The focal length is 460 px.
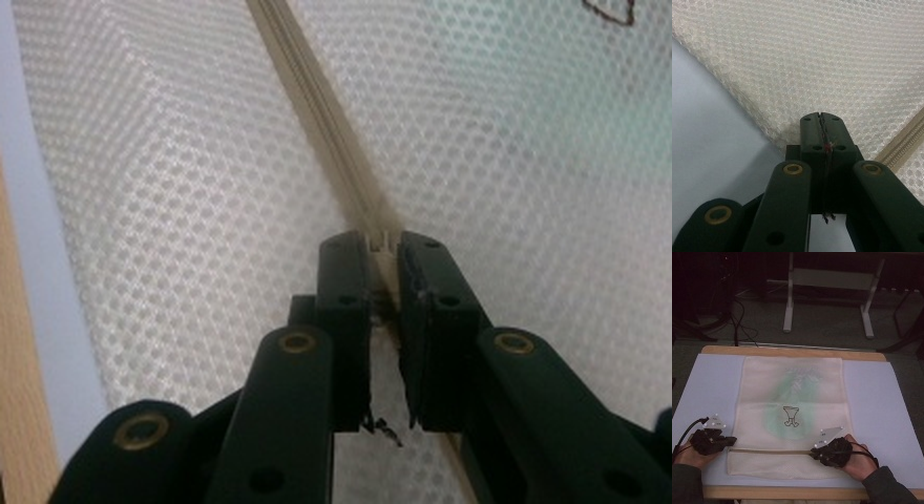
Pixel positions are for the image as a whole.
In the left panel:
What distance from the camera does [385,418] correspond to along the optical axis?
0.093 m

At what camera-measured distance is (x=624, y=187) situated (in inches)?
5.40

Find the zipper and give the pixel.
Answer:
[309,96]

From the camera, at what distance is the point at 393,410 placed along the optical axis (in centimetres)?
9.4

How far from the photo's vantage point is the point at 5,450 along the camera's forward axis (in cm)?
12.8

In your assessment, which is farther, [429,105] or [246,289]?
[429,105]

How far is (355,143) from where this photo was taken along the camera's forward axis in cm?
12.6

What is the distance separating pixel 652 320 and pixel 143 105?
0.531 ft

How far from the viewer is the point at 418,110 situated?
5.46 inches

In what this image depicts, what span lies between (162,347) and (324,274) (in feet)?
0.201

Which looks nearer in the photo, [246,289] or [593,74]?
[246,289]

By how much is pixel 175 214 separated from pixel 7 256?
61 mm

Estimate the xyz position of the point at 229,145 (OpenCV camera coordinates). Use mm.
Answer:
(-31, -32, 135)

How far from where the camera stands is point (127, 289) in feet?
0.415

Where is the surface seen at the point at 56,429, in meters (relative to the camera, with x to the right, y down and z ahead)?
(-0.078, 0.049, 0.125)

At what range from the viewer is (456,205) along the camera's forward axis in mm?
132

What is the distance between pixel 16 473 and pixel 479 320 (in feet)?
0.443

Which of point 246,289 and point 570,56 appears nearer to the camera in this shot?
point 246,289
